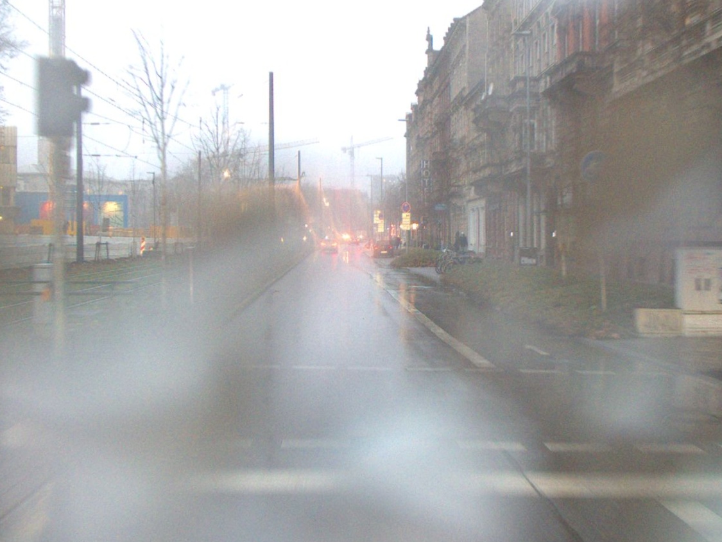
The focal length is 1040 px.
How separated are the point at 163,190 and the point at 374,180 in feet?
150

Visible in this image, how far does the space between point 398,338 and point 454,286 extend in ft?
93.4

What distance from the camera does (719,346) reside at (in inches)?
702

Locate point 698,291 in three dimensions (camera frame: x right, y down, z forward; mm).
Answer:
(5790, 336, 17780)

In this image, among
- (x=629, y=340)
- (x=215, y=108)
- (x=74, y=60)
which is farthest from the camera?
(x=215, y=108)

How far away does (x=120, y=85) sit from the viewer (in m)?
19.1

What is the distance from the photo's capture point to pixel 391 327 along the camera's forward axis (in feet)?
213

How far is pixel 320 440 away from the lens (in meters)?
8.07

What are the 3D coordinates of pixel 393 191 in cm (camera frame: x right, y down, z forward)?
(204, -476, 6486)

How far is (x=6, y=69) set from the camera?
2632 inches

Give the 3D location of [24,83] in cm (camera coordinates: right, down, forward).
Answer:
(-329, -174, 1009)

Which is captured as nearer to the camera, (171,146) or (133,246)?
(171,146)

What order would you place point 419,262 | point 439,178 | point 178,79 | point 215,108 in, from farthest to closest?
point 439,178 > point 419,262 > point 215,108 > point 178,79

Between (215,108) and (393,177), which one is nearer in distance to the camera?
(215,108)

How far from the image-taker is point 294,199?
54.5m

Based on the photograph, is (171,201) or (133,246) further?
(133,246)

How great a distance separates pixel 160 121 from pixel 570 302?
347 inches

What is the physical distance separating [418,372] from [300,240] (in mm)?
14330

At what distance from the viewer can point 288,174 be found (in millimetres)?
54664

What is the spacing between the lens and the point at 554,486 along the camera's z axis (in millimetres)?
6730

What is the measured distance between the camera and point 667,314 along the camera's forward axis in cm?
1793

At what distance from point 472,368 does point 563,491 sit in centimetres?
618

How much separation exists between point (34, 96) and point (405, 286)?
5561 centimetres
